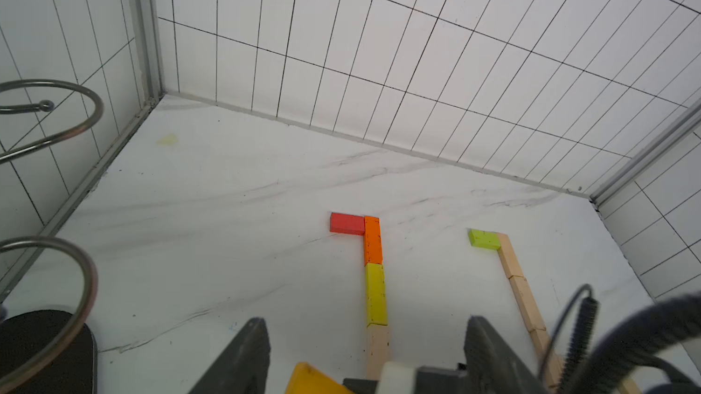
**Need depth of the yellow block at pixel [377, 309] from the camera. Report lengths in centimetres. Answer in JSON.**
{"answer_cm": 46.1}

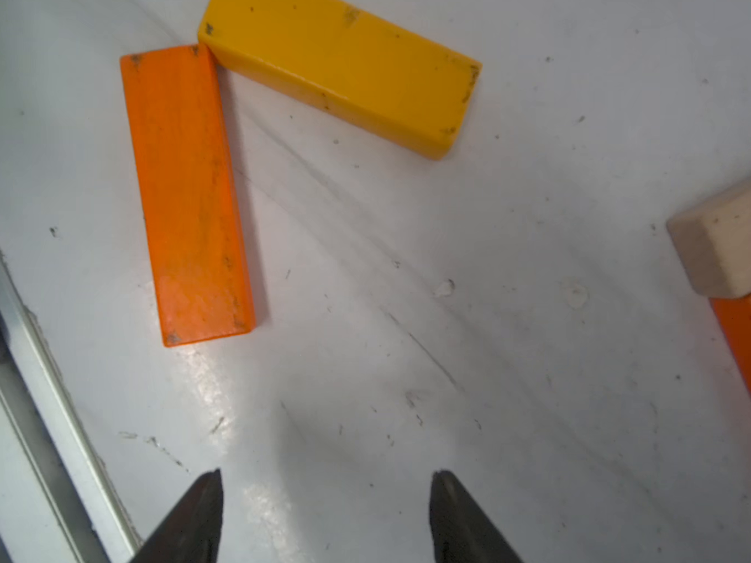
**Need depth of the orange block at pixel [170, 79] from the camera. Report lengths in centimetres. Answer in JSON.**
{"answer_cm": 11.7}

